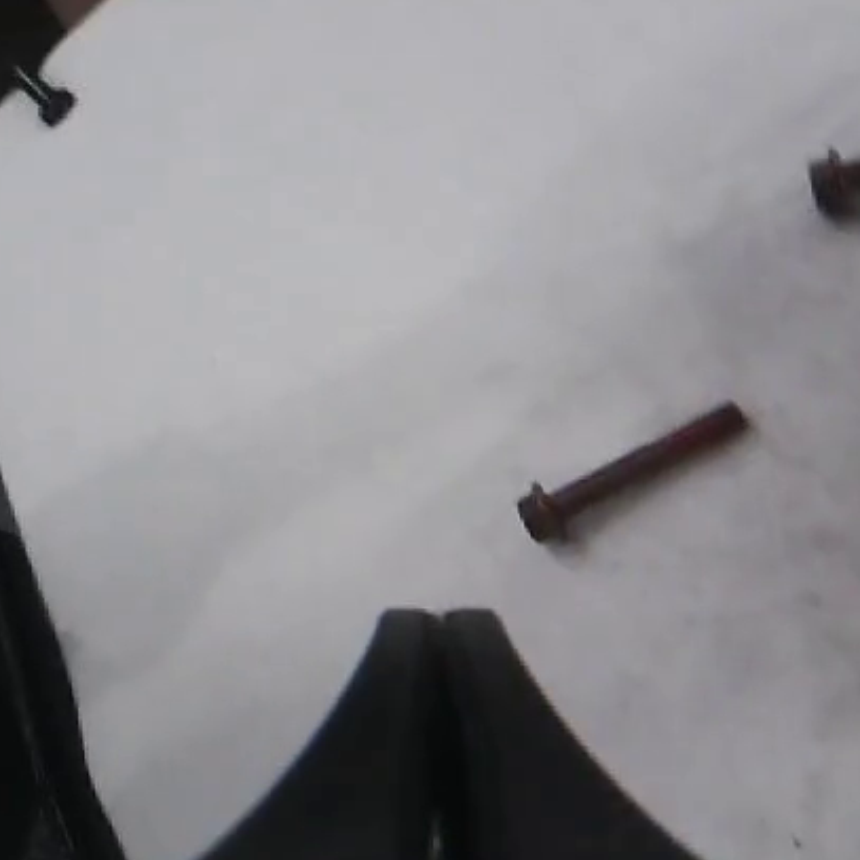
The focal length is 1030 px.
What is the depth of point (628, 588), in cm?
31.2
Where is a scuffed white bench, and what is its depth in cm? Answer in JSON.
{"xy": [396, 195], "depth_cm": 43.1}
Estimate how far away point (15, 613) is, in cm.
43.0
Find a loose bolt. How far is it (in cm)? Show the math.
Location: (632, 470)
Opposite edges: (522, 523), (749, 425)
Apparent size = √((749 - 522)² + (523 - 425)²) = 247 px
True size ≈ 7.5 cm
Depth = focal length · true size / apparent size = 1030 · 7.5 / 247 = 31.3 cm
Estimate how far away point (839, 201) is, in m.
0.32
